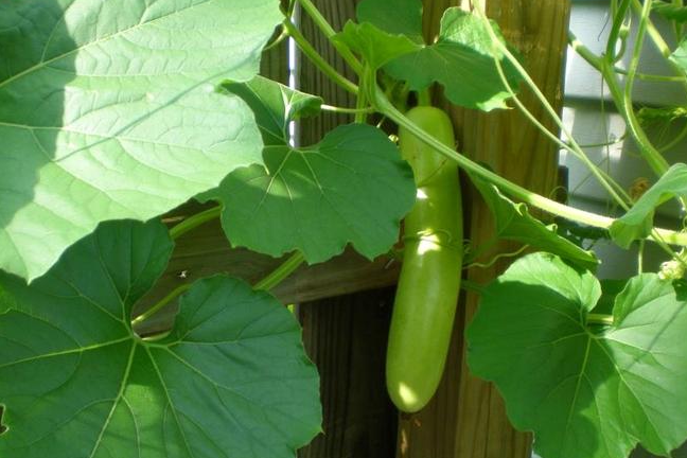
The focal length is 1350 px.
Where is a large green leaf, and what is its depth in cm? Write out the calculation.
Location: (321, 196)
Opposite edges: (222, 215), (410, 179)
Apparent span = √((410 − 222)² + (215 − 179)²) = 191 px
Physical span ≈ 14.3 cm
Distance from the camera = focal length × physical span / apparent span = 1350 × 14.3 / 191 = 101.1 cm
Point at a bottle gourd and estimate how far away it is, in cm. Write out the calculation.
Location: (426, 267)
Opposite edges: (414, 411), (437, 108)
Apparent span = √((437 − 414)² + (411 − 108)²) = 304 px
Physical span ≈ 25.7 cm
Distance from the camera = focal length × physical span / apparent span = 1350 × 25.7 / 304 = 114.1 cm
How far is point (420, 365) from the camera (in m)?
1.138
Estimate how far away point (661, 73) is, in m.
1.319
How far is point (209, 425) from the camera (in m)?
0.946
